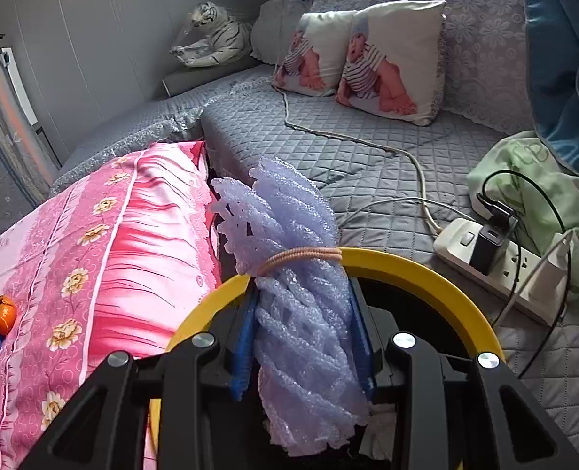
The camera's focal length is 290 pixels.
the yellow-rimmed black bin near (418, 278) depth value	9.0 inches
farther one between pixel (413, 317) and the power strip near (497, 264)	The power strip near (497, 264)
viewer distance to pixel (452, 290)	8.2 inches
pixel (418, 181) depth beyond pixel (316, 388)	15.6 inches
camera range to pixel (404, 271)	9.4 inches
